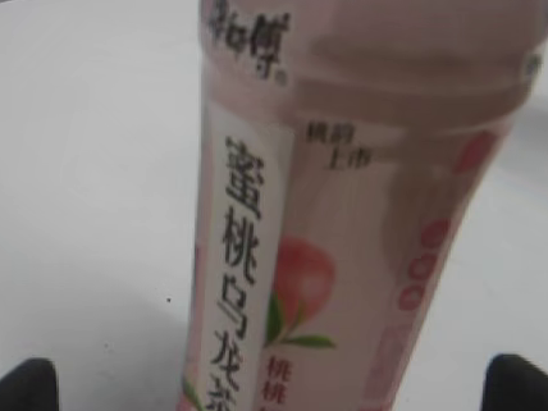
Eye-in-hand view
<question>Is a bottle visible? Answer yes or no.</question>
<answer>Yes</answer>
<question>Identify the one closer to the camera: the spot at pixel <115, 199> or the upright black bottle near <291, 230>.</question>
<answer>I can't spot any upright black bottle.</answer>
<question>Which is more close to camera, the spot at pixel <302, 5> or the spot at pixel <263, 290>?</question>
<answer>The spot at pixel <302, 5>.</answer>
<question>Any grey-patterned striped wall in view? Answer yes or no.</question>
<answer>No</answer>
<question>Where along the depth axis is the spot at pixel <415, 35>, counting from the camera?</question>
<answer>Around 3.6 in.</answer>
